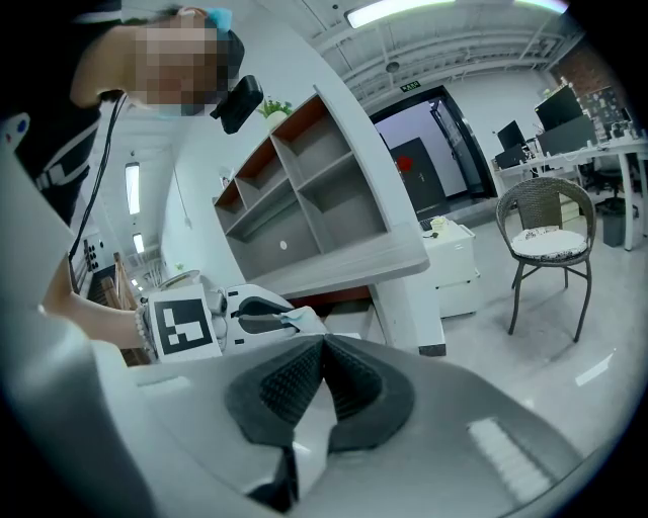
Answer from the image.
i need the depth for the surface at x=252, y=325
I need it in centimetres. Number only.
21.2
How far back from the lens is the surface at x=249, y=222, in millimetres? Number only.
846
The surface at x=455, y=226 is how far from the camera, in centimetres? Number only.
78.9
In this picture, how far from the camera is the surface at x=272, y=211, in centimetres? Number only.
78.6
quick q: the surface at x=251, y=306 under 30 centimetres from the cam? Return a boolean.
True
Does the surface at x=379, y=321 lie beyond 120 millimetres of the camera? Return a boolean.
True
